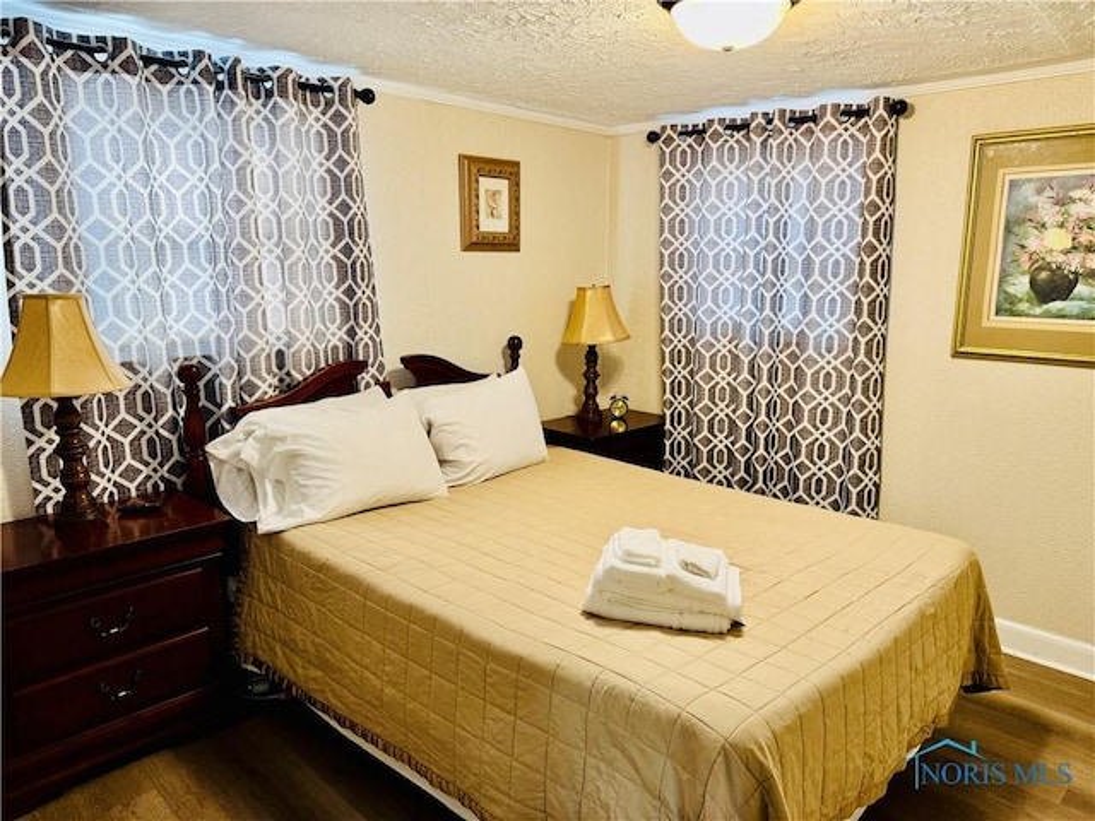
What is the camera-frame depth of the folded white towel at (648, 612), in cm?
189.6
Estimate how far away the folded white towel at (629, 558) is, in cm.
192.0
